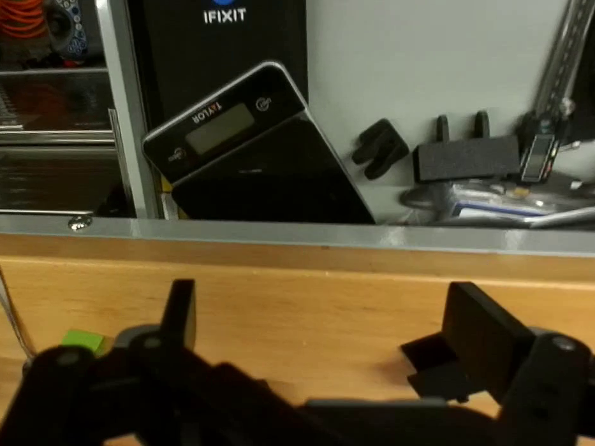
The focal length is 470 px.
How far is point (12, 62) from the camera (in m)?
1.227
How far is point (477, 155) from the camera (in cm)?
38.8
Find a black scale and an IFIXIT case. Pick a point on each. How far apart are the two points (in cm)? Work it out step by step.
Black scale: at (263, 153), depth ~ 41.3 cm
IFIXIT case: at (218, 50), depth ~ 38.4 cm
Gap in the image plane ~ 8.8 cm
Depth gap = 41.3 - 38.4 = 2.9 cm
Total distance = sqrt(gap in the image plane**2 + depth gap**2) = sqrt(8.8**2 + 2.9**2) = 9.3 cm
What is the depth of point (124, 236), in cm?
39.7
